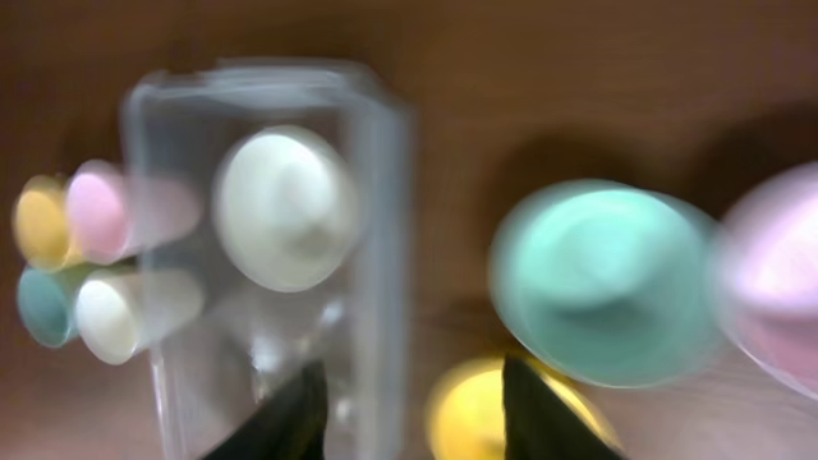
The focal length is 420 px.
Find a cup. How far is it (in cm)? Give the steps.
Location: (125, 320)
Endpoints: (81, 334), (185, 272)
Apparent span = √((185 - 81)² + (334 - 272)²) = 121 px
Physical span ≈ 11.0 cm
Distance = focal length · physical span / apparent span = 420 · 11.0 / 121 = 38.2 cm
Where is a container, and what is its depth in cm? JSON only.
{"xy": [262, 330], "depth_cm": 41.1}
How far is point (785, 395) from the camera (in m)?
0.26
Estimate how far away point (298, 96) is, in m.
0.28
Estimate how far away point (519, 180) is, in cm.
30.1
